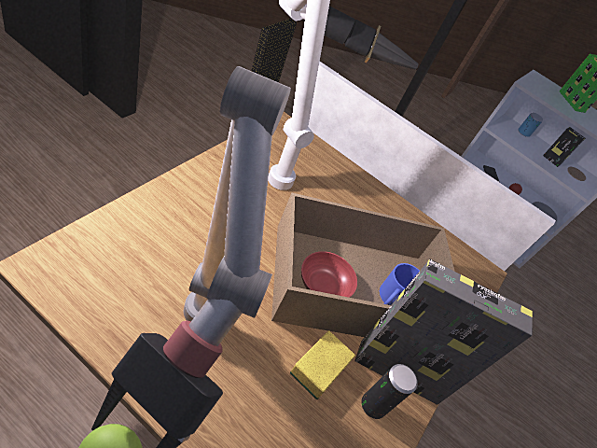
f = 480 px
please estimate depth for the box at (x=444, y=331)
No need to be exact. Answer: Approximately 820 millimetres.
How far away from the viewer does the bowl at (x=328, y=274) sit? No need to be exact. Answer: Approximately 1092 millimetres.
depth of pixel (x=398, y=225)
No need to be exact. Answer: Approximately 1128 millimetres.
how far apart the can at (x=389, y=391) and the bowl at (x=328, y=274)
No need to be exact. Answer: Approximately 328 millimetres.
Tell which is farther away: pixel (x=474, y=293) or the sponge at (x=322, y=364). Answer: The sponge at (x=322, y=364).
